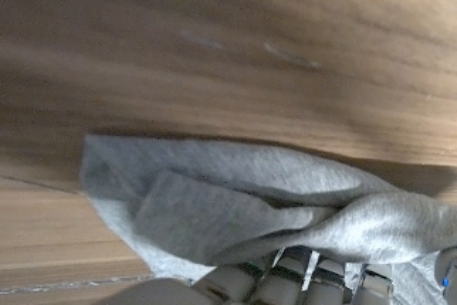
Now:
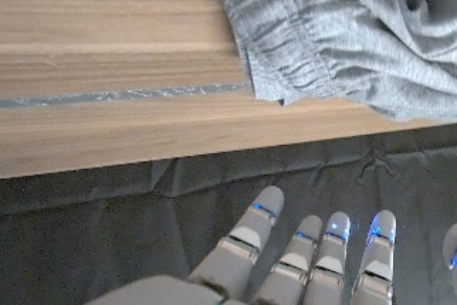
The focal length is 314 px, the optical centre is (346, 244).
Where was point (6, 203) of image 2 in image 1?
out of view
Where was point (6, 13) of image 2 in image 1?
out of view
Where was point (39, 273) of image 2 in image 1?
out of view
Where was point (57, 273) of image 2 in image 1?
out of view
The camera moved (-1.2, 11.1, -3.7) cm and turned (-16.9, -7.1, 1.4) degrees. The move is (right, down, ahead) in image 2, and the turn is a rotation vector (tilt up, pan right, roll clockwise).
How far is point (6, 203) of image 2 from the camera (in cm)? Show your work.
Same point in image 1: out of view, so can't triangulate
Depth by eye: about 47.4 cm
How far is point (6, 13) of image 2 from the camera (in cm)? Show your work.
Same point in image 1: out of view, so can't triangulate
Depth by eye: about 18.7 cm
